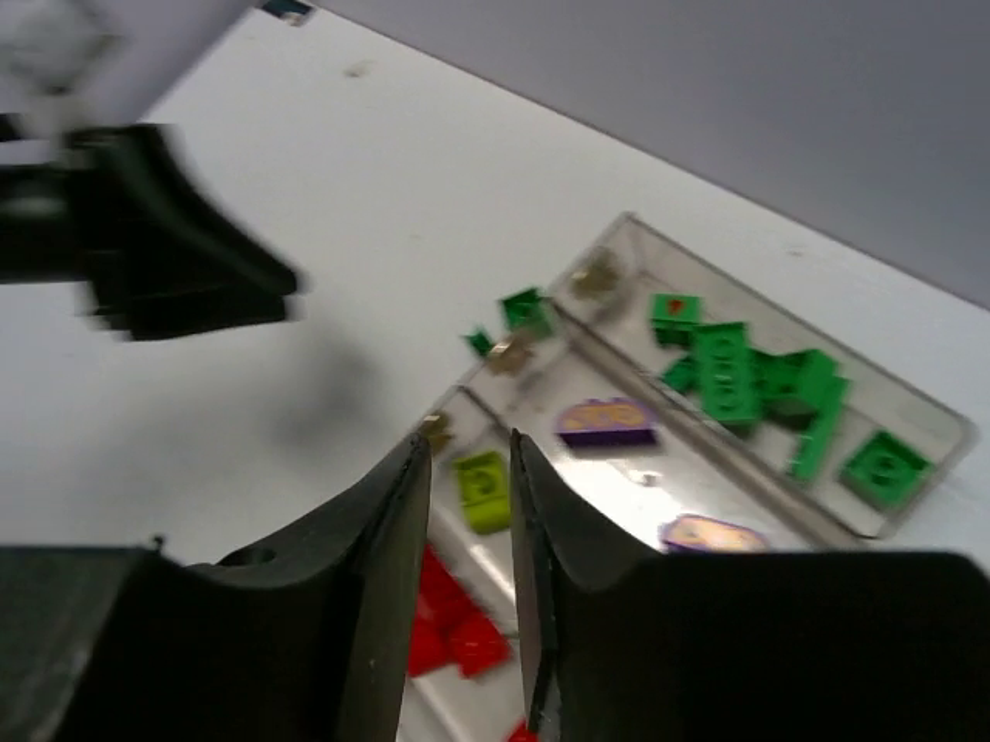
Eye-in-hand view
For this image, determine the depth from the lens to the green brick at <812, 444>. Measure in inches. About 13.1 inches.
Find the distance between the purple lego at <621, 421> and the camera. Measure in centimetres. About 37.5 centimetres.
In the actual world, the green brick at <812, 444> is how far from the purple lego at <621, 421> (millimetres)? About 107 millimetres.
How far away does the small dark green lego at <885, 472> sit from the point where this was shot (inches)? About 13.0 inches.
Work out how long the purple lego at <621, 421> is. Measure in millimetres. About 58 millimetres.
